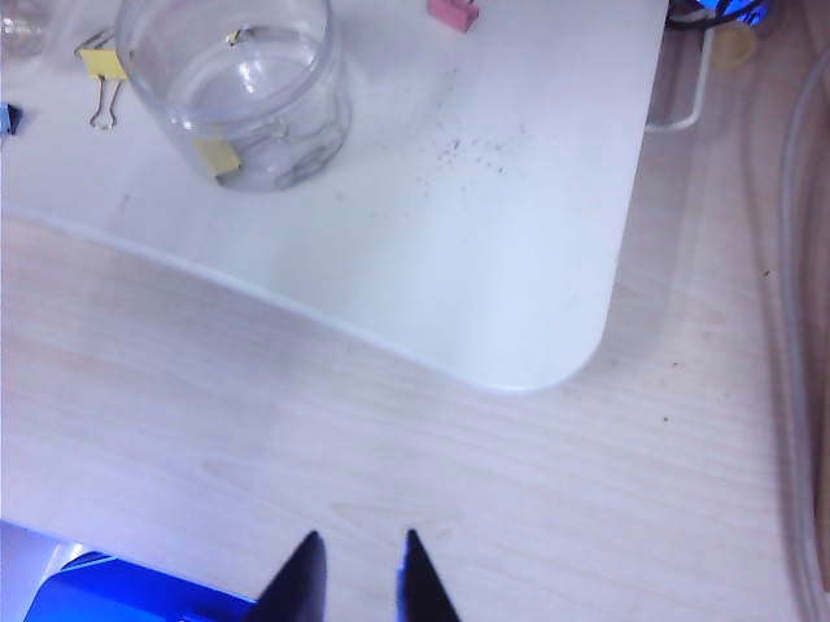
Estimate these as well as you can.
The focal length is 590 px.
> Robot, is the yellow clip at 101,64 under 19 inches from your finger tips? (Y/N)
Y
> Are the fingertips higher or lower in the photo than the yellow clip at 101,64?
lower
